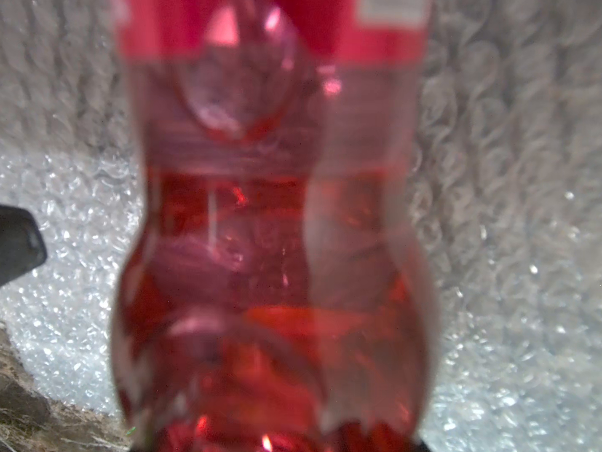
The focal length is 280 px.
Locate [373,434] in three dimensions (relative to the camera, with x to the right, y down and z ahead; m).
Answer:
(0.017, 0.047, 0.070)

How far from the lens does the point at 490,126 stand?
0.233ft

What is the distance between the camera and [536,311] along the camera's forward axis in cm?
8.8

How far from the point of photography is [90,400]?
16.0cm

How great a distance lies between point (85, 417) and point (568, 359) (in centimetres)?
24.7

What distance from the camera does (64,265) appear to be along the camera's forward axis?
116mm

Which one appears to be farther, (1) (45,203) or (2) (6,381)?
(2) (6,381)

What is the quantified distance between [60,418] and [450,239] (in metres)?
0.255

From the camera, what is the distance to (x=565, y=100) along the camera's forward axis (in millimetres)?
67

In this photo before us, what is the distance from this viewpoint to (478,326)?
9.4 cm

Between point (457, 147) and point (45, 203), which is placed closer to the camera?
point (457, 147)

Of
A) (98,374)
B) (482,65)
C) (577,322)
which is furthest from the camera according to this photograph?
(98,374)

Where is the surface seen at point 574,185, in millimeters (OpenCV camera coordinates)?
(65, -9, 74)

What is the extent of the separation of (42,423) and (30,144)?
0.206 metres

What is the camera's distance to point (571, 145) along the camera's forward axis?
7.0 centimetres

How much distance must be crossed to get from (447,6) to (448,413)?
0.402ft

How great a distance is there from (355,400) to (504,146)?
70 mm

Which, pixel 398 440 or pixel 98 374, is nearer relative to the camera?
pixel 398 440

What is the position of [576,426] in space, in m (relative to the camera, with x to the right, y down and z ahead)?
(0.093, 0.063, 0.103)

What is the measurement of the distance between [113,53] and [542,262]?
131 millimetres

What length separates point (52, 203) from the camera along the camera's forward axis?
10.3 cm

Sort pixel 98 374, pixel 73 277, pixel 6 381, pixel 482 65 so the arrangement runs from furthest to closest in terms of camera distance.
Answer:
pixel 6 381 > pixel 98 374 > pixel 73 277 > pixel 482 65

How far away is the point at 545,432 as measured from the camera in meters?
0.106
